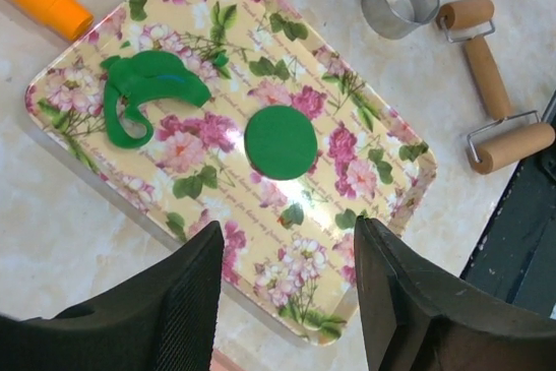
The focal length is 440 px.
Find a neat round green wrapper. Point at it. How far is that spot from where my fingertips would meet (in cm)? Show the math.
Where the fingertips would meet: at (294, 230), depth ≈ 14.9 cm
Neat round green wrapper: at (281, 141), depth ≈ 36.6 cm
Ahead = object depth − fingertip depth = 36.6 − 14.9 = 21.7 cm
Right of the fingertips ≈ -1.1 cm
Down from the fingertips ≈ -4.5 cm
Total distance = √(ahead² + right² + down²) = √(21.7² + (-1.1)² + (-4.5)²) = 22.2 cm
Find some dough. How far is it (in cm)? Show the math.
Pixel: (145, 93)
Edges: (104, 116), (183, 63)
Size in pixels = √((183 − 104)² + (116 − 63)²) = 95 px
Actual size ≈ 7.3 cm
Depth = focal length × actual size ÷ size in pixels = 440 × 7.3 ÷ 95 = 33.8 cm
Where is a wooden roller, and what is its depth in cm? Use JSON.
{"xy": [491, 81], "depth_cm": 46.3}
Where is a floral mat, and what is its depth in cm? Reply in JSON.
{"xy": [334, 132], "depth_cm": 39.5}
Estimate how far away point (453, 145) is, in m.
0.456
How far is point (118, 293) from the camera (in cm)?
8.6
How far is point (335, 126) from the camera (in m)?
0.396
